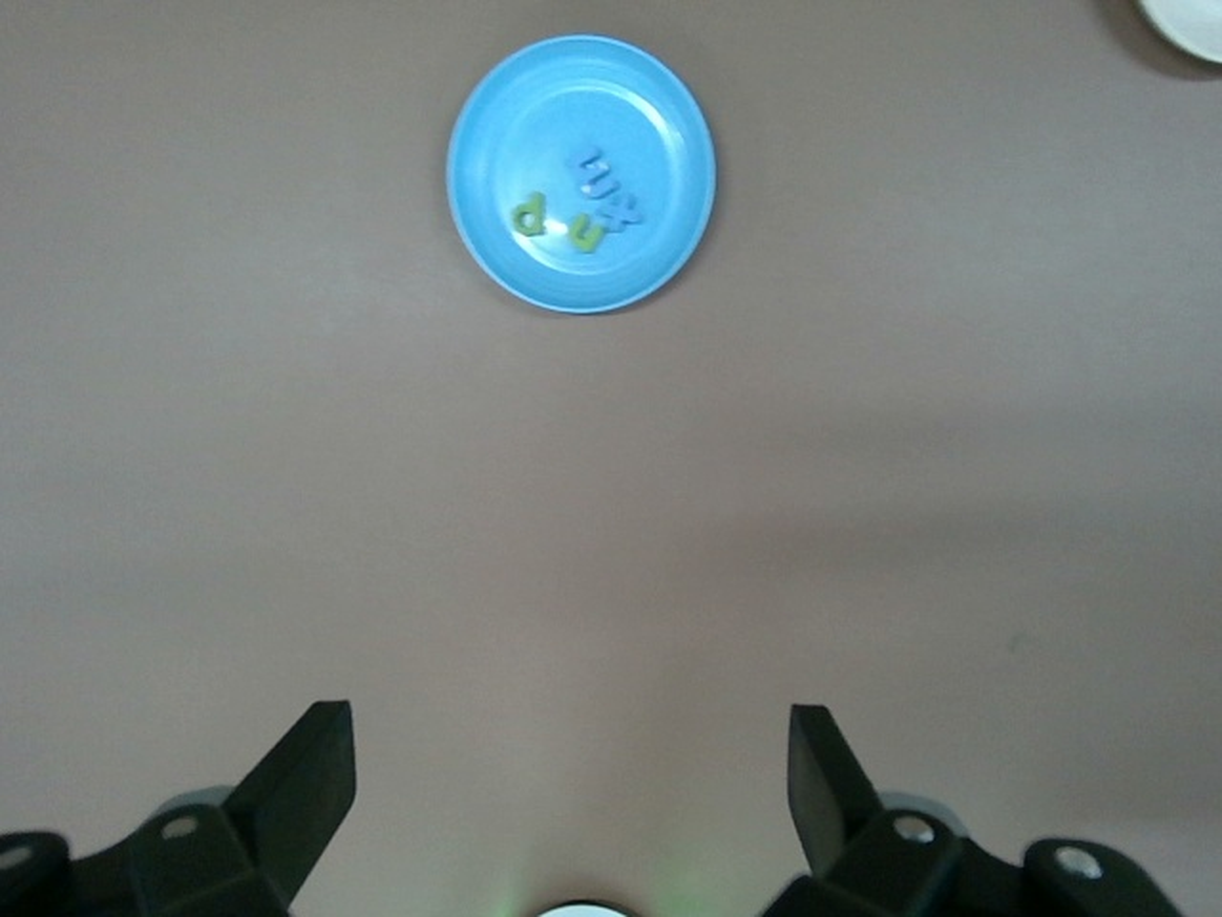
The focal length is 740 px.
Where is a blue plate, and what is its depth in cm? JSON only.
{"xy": [579, 170], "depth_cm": 56.9}
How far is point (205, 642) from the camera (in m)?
0.655
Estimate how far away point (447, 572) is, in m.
0.636
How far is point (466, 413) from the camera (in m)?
0.612
